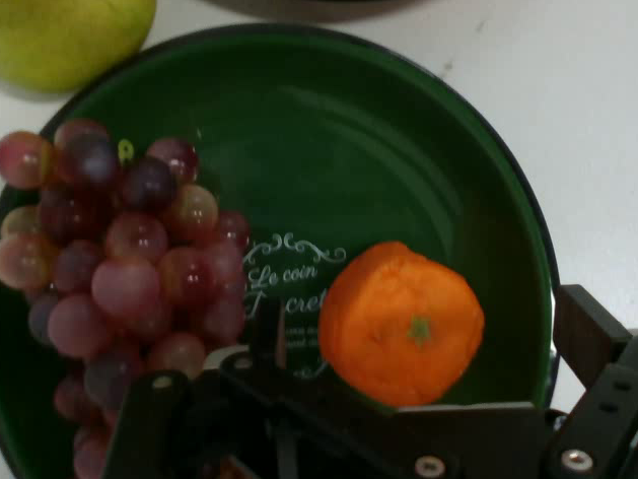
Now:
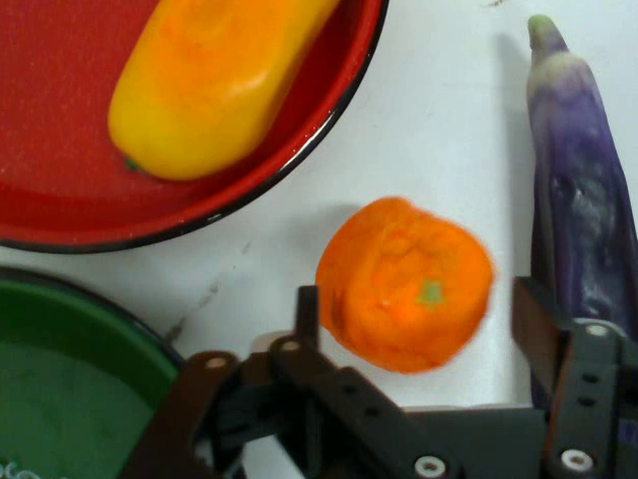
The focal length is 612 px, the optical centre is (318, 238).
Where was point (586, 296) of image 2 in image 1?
out of view
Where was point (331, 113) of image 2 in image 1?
out of view
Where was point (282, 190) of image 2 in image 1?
out of view
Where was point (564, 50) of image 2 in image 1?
out of view
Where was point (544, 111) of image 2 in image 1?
out of view
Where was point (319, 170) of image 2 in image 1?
out of view
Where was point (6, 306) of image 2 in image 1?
[297, 72]
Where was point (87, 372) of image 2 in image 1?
[362, 146]
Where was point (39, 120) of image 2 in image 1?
out of view
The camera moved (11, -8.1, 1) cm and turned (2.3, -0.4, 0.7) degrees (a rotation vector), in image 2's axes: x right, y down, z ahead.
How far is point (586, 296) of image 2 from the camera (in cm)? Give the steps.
Match in image 1: out of view, so can't triangulate
Depth ≈ 20.4 cm
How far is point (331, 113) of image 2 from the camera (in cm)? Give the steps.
Match in image 1: out of view, so can't triangulate
Depth ≈ 21.1 cm
